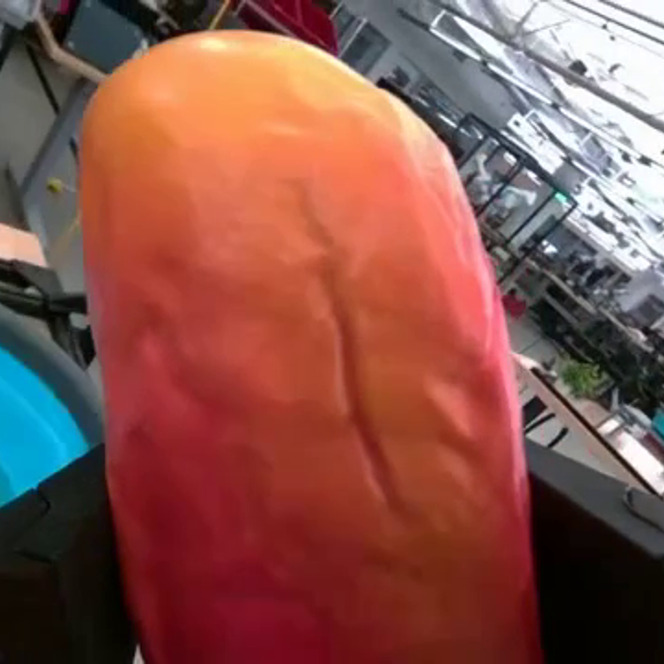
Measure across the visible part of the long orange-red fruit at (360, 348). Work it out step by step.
Real size ≈ 4.7 cm
Edge pixels: (105, 376), (504, 333)
Size in pixels = √((504 − 105)² + (376 − 333)²) = 401 px
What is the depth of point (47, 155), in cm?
260.5
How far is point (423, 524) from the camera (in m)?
0.062
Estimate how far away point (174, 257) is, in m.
0.064
